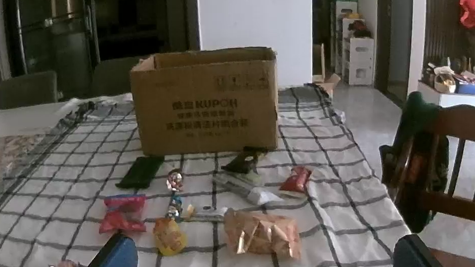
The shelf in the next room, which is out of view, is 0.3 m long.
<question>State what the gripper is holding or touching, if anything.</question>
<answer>Nothing that can be seen</answer>
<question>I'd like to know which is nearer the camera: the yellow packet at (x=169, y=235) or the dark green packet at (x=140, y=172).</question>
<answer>yellow packet</answer>
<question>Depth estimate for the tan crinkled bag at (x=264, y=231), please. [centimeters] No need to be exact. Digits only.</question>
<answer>29</answer>
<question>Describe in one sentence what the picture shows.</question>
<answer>A cardboard box stands on a table covered with a checked cloth, with several small packets and other items scattered in front of it and a wooden chair to the right.</answer>
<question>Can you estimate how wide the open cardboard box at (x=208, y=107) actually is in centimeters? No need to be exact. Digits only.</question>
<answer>23</answer>
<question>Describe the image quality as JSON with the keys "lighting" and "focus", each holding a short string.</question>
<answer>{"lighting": "indoor, moderately bright", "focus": "slightly soft"}</answer>
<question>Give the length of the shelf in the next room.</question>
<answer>0.3 m</answer>
